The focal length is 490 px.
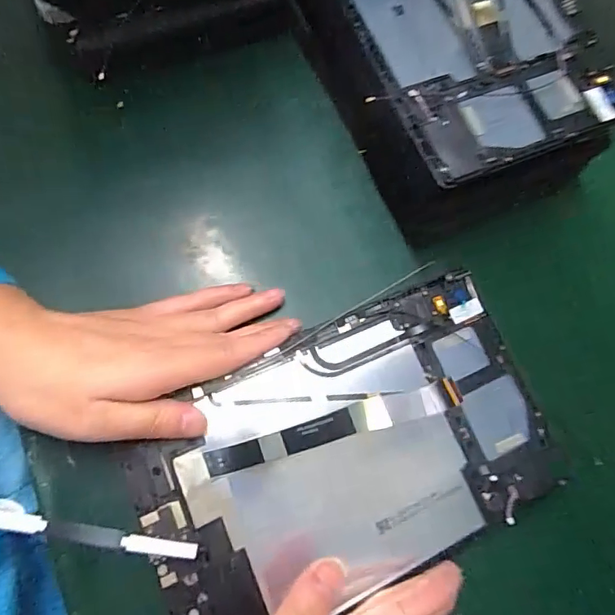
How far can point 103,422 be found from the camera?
0.792 ft

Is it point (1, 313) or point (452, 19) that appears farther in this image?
point (452, 19)

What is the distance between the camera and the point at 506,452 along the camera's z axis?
30.0 centimetres

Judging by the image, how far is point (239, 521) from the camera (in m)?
0.271

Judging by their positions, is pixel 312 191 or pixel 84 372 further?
pixel 312 191

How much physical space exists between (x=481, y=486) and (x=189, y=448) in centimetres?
17.1

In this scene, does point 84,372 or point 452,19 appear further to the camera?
point 452,19

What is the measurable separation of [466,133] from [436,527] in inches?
8.99

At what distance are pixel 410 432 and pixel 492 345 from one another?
7.9 centimetres

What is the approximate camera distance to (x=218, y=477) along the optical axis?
0.904ft

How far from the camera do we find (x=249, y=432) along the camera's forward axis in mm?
284

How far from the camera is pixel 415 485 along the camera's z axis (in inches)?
11.42

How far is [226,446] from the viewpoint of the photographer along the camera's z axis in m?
0.281

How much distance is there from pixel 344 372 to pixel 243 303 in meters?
0.075

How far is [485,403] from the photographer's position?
12.04 inches

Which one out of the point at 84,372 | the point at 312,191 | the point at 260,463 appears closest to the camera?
the point at 84,372

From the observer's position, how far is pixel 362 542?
0.277 metres

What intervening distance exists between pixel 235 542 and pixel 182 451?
0.182 ft

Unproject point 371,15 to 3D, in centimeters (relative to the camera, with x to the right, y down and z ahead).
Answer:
(4.1, -18.3, 29.4)

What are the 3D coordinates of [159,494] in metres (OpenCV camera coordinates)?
(-0.078, 0.098, 0.268)

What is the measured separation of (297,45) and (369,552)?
35.9 centimetres

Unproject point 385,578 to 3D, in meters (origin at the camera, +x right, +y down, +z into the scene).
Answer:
(0.043, 0.146, 0.270)

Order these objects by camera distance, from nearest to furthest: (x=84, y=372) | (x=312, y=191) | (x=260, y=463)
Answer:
(x=84, y=372)
(x=260, y=463)
(x=312, y=191)
